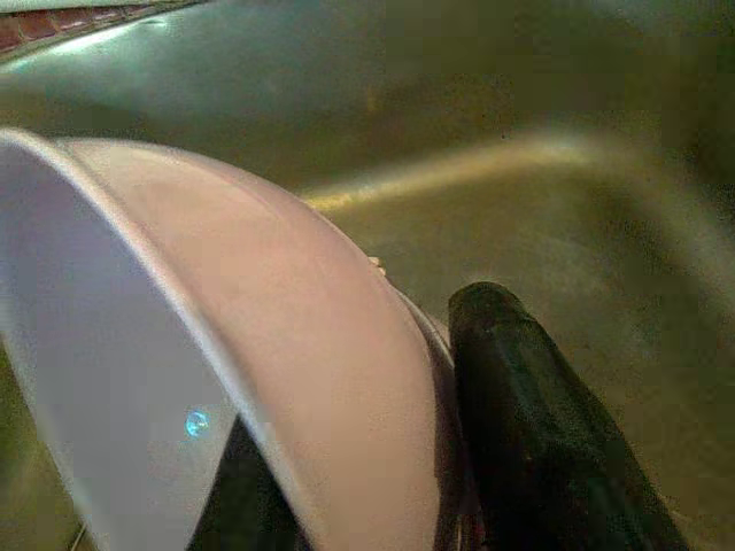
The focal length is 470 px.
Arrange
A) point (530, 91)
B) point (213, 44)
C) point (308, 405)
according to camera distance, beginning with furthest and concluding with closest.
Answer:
point (530, 91) > point (213, 44) > point (308, 405)

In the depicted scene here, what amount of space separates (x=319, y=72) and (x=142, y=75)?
0.292 feet

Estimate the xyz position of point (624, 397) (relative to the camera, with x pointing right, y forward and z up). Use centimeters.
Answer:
(12.2, 21.5, -5.9)

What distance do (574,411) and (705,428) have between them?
19.0 cm

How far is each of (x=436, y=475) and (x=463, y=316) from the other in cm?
2.6

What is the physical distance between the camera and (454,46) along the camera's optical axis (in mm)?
232

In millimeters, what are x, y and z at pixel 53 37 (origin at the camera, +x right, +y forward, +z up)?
(-150, 222, 114)

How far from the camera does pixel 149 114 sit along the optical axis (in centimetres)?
24.6

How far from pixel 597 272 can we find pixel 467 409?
0.701 feet

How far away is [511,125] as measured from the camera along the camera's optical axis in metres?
0.269

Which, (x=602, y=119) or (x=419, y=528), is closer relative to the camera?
(x=419, y=528)

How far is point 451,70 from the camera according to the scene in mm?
242

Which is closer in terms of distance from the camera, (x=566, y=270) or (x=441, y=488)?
(x=441, y=488)

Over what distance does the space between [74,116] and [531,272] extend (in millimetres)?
259

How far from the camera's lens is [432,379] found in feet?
0.241

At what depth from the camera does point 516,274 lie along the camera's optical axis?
0.262m

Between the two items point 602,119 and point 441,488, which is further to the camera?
point 602,119

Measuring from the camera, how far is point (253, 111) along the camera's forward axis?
250 mm

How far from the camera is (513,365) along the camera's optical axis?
6.5 centimetres

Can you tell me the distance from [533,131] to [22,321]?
26.0 cm

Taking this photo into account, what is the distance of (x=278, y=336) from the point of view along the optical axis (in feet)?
0.191

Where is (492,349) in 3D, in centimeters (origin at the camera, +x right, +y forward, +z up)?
(1.9, 6.9, -1.2)

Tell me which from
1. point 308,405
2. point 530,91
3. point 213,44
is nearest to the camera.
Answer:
point 308,405
